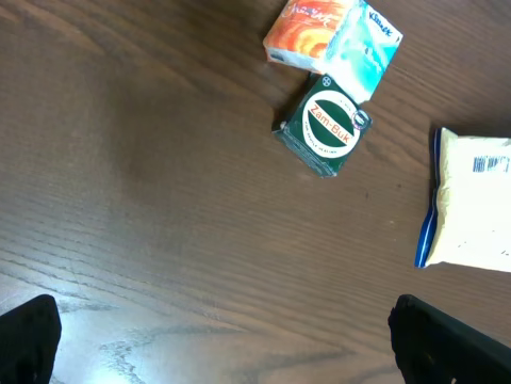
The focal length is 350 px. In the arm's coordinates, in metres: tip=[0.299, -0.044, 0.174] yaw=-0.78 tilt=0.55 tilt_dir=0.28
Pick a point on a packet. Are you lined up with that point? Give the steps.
Packet: pixel (490, 229)
Spot straight below the gripper: (151, 239)
Error right in the image ≈ 0.336 m
Error up in the image ≈ 0.006 m
Image right, in the arm's axes = (cos(yaw), sin(yaw)) = (cos(-0.78), sin(-0.78)) = (0.711, -0.703)
Image up, in the arm's axes = (-sin(yaw), cos(yaw)) = (0.703, 0.711)
Move = error right × image right + error up × image up = 0.336 × (0.711, -0.703) + 0.006 × (0.703, 0.711) = (0.243, -0.232) m
Goal = tip + move = (0.299, -0.044) + (0.243, -0.232) = (0.542, -0.276) m
Distance to move = √(0.243² + (-0.232)²) = 0.336 m
Lined up (within 0.02 m)? 0.336 ≥ 0.02, so no
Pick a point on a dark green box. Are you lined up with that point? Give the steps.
Dark green box: pixel (322, 132)
Spot straight below the gripper: (151, 239)
Error right in the image ≈ 0.133 m
Error up in the image ≈ 0.088 m
Image right, in the arm's axes = (cos(yaw), sin(yaw)) = (cos(-0.78), sin(-0.78)) = (0.711, -0.703)
Image up, in the arm's axes = (-sin(yaw), cos(yaw)) = (0.703, 0.711)
Move = error right × image right + error up × image up = 0.133 × (0.711, -0.703) + 0.088 × (0.703, 0.711) = (0.156, -0.031) m
Goal = tip + move = (0.299, -0.044) + (0.156, -0.031) = (0.455, -0.075) m
Distance to move = √(0.156² + (-0.031)²) = 0.159 m
Lined up (within 0.02 m)? 0.159 ≥ 0.02, so no
